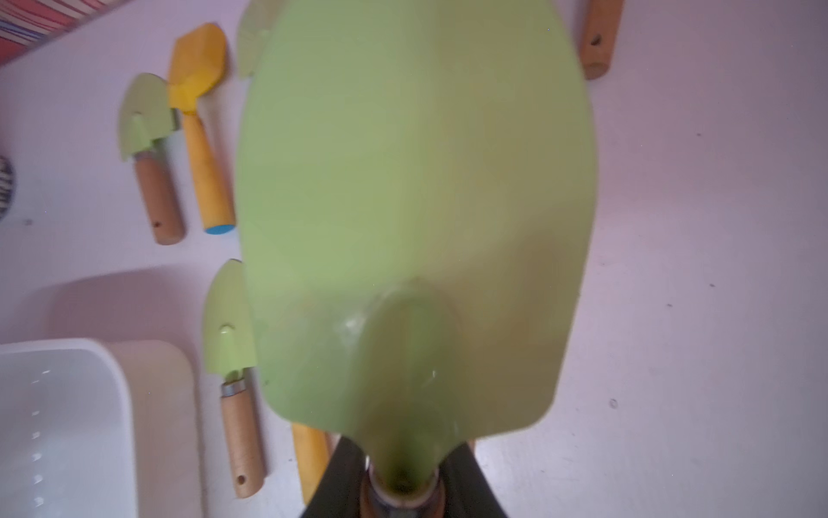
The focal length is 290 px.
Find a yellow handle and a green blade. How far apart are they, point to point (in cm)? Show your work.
Yellow handle: at (208, 182), depth ≈ 26.1 cm
Green blade: at (225, 320), depth ≈ 26.2 cm
Offset across the image ≈ 11.7 cm
Depth offset = 26.2 - 26.1 = 0.1 cm
Total distance = √(offset across the image² + depth offset²) = √(11.7² + 0.1²) = 11.7 cm
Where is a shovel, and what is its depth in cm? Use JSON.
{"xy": [145, 115], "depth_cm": 29.7}
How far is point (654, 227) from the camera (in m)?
0.20
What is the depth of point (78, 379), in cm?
30.9
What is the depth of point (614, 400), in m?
0.20
